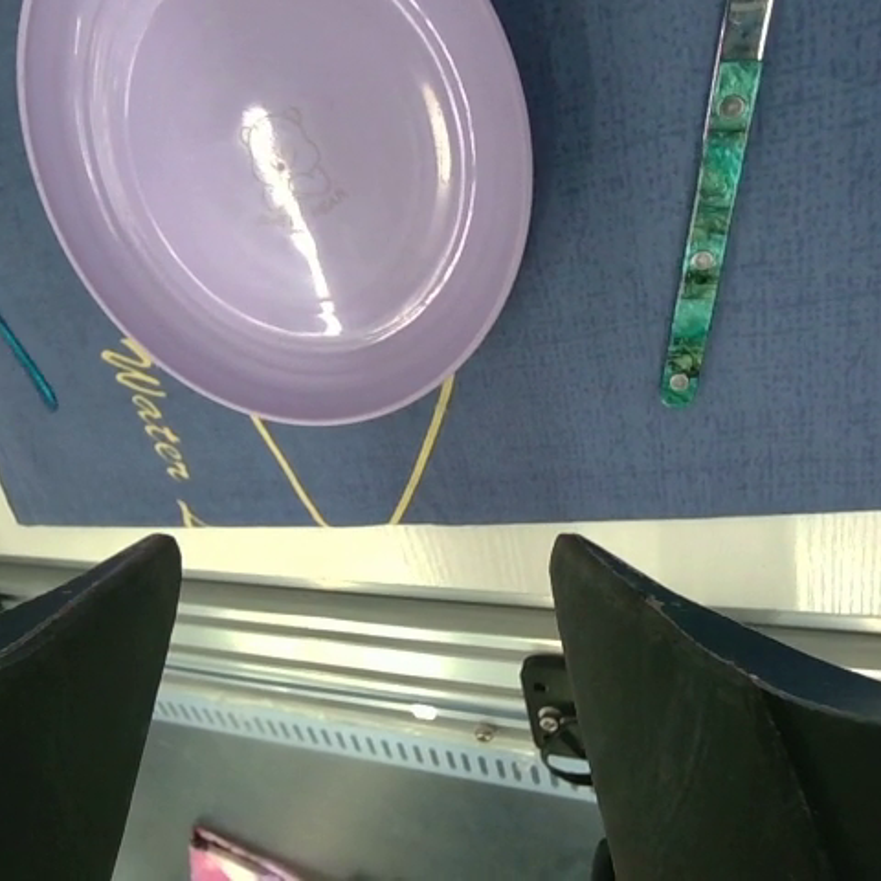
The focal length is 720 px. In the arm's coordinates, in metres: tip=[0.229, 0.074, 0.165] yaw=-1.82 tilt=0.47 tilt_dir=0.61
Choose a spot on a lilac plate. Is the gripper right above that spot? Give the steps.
Lilac plate: at (285, 188)
Spot straight below the gripper: (499, 323)
Offset right in the picture ≈ -0.092 m
Offset up in the picture ≈ 0.032 m
Picture right, in the arm's axes = (cos(yaw), sin(yaw)) = (cos(-1.82), sin(-1.82)) = (-0.247, -0.969)
Picture up, in the arm's axes = (-sin(yaw), cos(yaw)) = (0.969, -0.247)
Move = offset right · picture right + offset up · picture up = -0.092 · (-0.247, -0.969) + 0.032 · (0.969, -0.247) = (0.054, 0.081) m
Goal = tip + move = (0.229, 0.074) + (0.054, 0.081) = (0.283, 0.155) m
Distance to move = √(0.054² + 0.081²) = 0.097 m
Lined up (within 0.02 m)? 0.097 ≥ 0.02, so no
